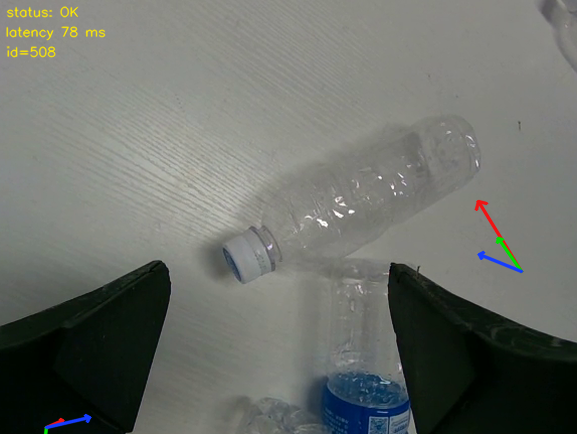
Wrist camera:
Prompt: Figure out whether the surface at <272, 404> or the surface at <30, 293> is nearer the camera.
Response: the surface at <30, 293>

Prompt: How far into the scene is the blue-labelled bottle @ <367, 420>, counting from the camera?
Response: roughly 0.259 meters

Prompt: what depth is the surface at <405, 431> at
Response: roughly 0.268 meters

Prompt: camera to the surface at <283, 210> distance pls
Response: roughly 0.281 meters

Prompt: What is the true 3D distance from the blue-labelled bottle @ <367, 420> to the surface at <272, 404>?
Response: roughly 0.070 meters

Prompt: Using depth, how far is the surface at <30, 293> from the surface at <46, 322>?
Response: roughly 0.179 meters

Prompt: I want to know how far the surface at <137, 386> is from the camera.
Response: roughly 0.119 meters

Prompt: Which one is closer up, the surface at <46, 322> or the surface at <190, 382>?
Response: the surface at <46, 322>

